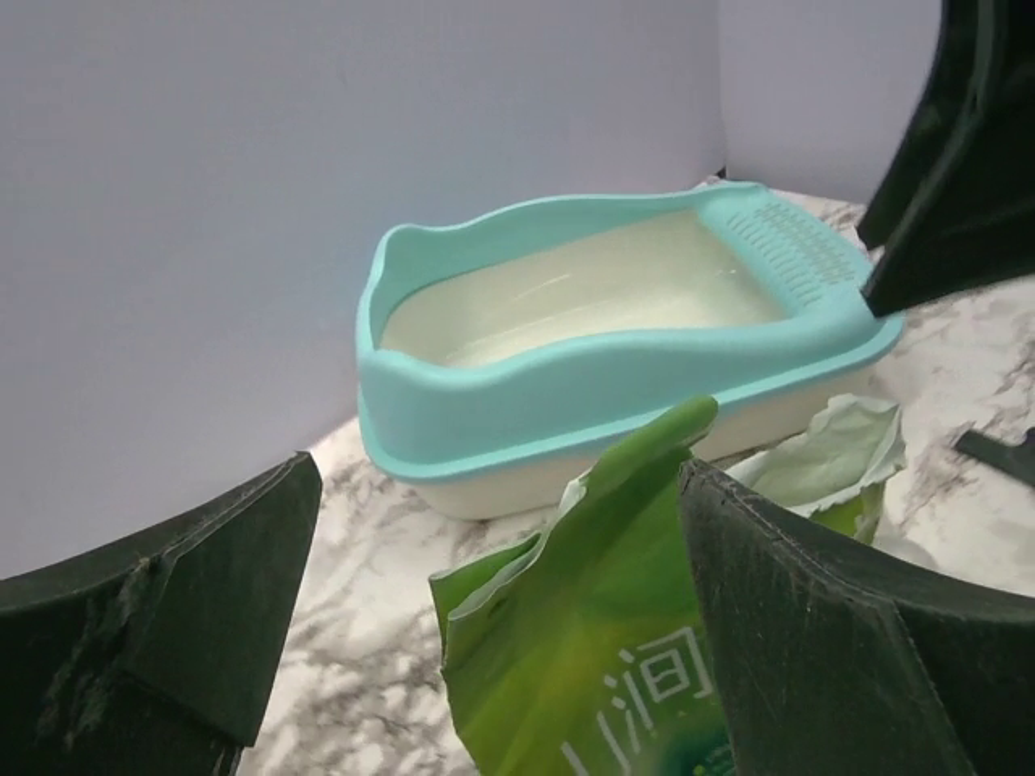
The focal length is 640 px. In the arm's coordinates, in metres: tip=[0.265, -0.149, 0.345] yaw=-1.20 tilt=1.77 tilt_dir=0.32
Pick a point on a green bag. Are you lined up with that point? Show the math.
Green bag: pixel (576, 674)
Where the gripper would land if lowered vertically: (589, 716)
Offset right in the picture ≈ -0.002 m
Offset up in the picture ≈ 0.008 m
Picture right, in the arm's axes = (cos(yaw), sin(yaw)) = (cos(-1.20), sin(-1.20)) = (0.362, -0.932)
Picture up, in the arm's axes = (-sin(yaw), cos(yaw)) = (0.932, 0.362)
Move = offset right × picture right + offset up × picture up = -0.002 × (0.362, -0.932) + 0.008 × (0.932, 0.362) = (0.007, 0.005) m
Target = tip + move = (0.265, -0.149) + (0.007, 0.005) = (0.272, -0.144) m
Distance to move = √(0.007² + 0.005²) = 0.009 m
Lined up (within 0.02 m)? 0.009 < 0.02, so yes
